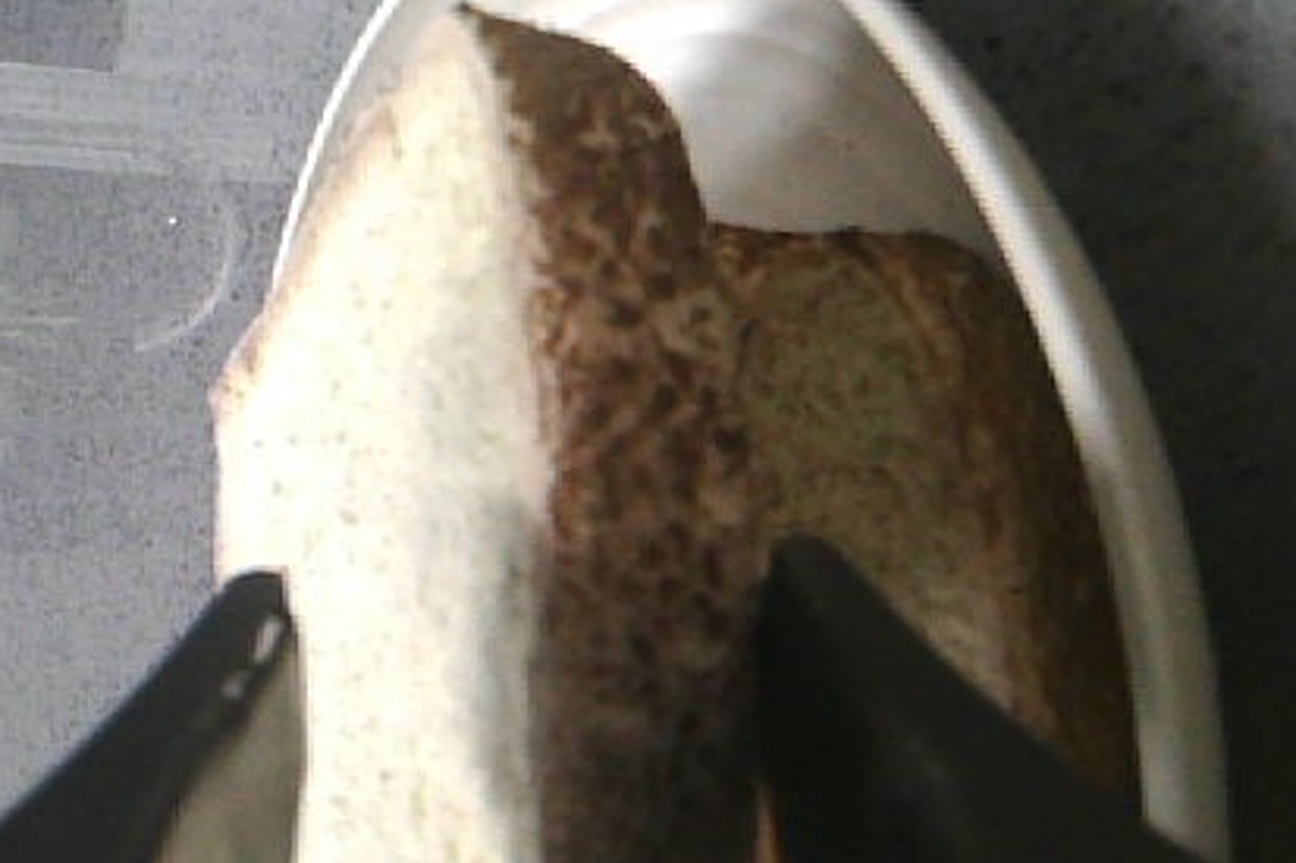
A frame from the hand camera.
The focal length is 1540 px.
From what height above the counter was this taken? 11.8 cm
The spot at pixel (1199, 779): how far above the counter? 2.1 cm
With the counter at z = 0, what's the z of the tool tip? 5.7 cm
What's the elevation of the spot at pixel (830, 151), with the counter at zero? 0.0 cm
